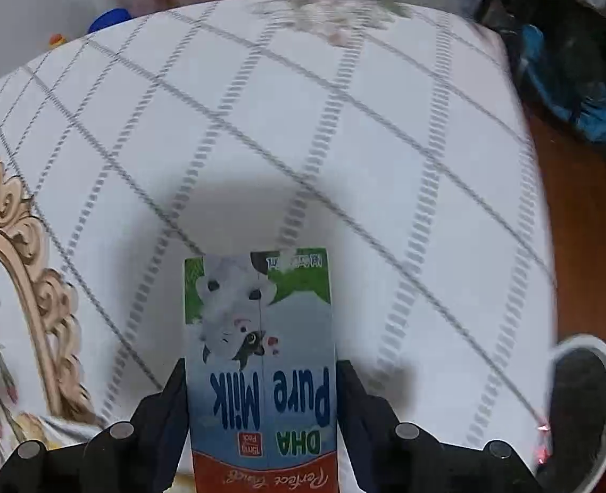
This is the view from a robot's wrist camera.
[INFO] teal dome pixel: no teal dome in this image
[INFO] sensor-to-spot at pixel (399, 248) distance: 5.7 in
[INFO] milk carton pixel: (260, 375)
